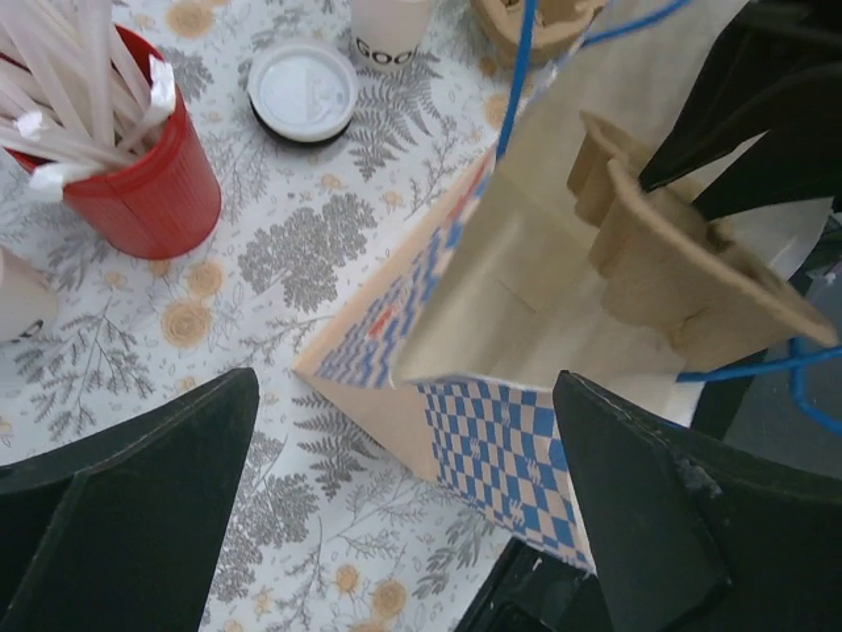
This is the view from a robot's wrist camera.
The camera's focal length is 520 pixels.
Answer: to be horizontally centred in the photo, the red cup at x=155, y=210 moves right.
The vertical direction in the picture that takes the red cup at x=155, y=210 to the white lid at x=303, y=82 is up.
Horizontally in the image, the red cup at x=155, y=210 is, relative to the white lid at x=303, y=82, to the left.
